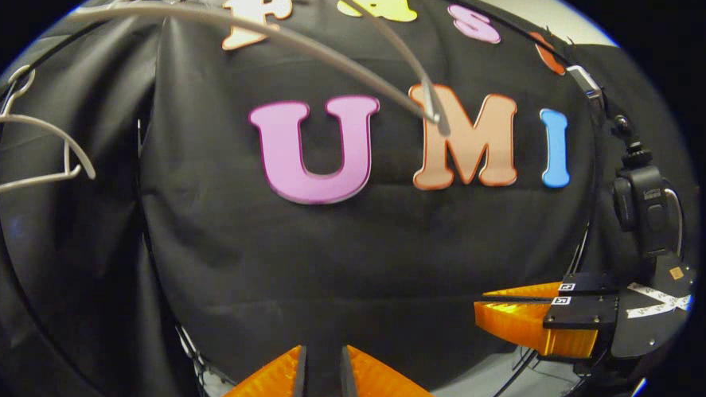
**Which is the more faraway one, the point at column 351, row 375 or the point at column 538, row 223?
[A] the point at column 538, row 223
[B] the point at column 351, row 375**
A

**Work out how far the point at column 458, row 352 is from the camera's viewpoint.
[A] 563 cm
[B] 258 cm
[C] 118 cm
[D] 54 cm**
D

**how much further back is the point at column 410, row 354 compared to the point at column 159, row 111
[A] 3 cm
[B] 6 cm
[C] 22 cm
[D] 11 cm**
D

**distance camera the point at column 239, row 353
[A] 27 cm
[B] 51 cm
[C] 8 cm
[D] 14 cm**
B

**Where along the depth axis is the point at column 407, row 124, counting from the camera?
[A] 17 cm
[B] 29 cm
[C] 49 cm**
C

